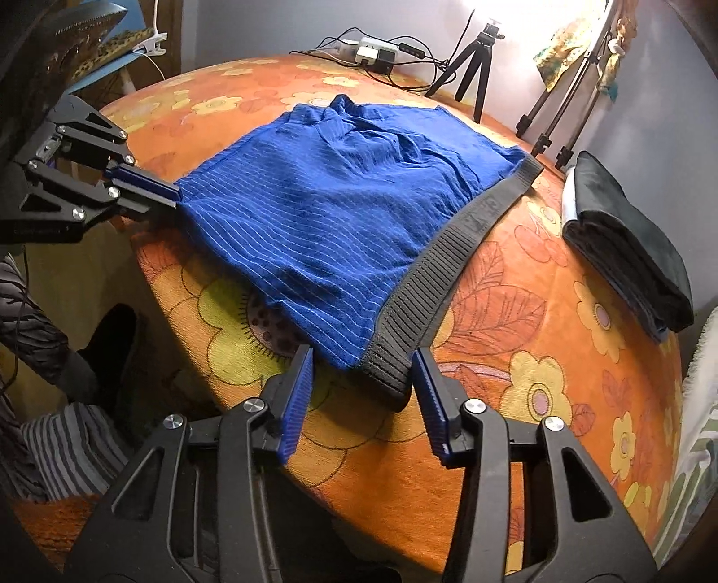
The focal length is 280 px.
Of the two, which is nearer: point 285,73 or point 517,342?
point 517,342

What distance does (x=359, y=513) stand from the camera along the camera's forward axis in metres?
0.091

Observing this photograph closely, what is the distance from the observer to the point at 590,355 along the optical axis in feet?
0.566

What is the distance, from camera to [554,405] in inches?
5.54

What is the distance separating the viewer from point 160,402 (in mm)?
346

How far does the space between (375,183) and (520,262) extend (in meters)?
0.137

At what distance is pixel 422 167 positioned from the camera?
218mm

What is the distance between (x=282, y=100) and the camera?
0.950 ft

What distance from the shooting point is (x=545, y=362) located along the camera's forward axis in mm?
158

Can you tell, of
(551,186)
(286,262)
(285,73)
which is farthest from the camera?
(285,73)

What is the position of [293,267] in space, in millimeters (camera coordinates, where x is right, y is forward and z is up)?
(-33, 134, 8)

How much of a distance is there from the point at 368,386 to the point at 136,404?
0.478 meters

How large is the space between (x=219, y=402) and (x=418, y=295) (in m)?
0.118

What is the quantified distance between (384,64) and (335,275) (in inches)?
22.33

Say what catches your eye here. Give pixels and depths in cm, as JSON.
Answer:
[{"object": "waistband", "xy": [449, 251], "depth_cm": 17.8}, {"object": "shorts", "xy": [350, 197], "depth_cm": 17.3}]

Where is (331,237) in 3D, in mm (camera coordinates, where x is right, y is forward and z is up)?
(-16, 152, 26)

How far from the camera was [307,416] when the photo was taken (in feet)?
0.370

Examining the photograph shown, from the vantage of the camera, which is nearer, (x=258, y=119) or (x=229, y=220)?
(x=229, y=220)
